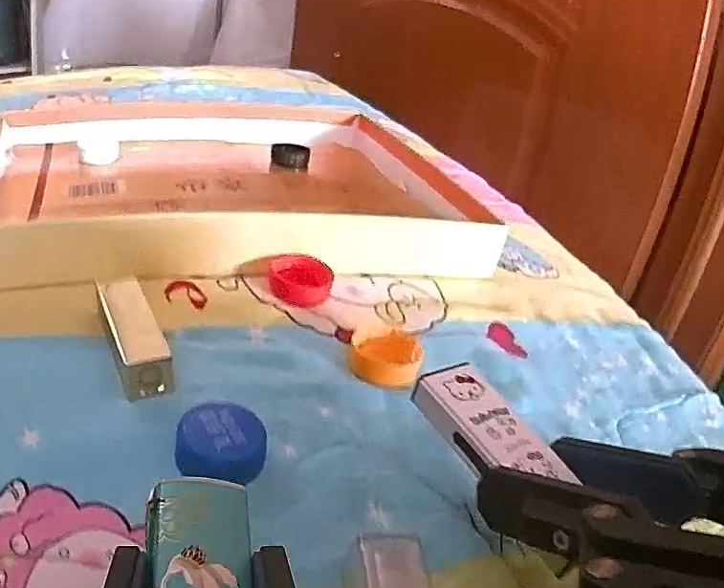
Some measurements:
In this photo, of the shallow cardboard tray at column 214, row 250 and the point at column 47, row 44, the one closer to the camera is the shallow cardboard tray at column 214, row 250.
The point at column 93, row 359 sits 21.3 centimetres from the camera.
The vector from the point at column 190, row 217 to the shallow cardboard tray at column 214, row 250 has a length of 2.2 centimetres.
